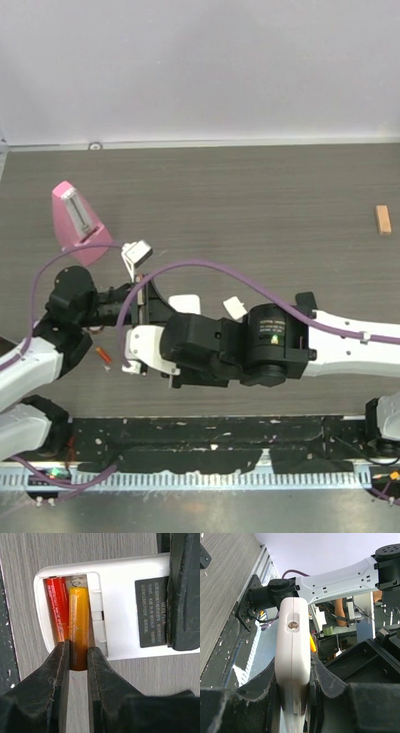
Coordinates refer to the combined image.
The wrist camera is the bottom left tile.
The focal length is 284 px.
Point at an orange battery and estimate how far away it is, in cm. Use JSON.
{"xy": [80, 622], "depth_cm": 13.8}
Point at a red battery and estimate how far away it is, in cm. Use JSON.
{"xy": [56, 613], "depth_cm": 14.8}
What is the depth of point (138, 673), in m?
0.414
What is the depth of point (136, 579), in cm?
13.5
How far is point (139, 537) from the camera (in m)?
0.346
